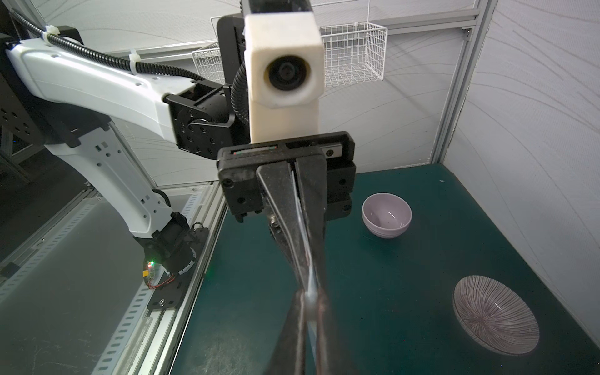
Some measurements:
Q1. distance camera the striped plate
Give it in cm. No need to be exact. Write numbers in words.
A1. thirty-eight centimetres

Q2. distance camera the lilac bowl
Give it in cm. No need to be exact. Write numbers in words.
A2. fifty-eight centimetres

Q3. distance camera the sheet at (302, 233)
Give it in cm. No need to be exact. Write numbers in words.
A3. eleven centimetres

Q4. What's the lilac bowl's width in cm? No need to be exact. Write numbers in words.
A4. twelve centimetres

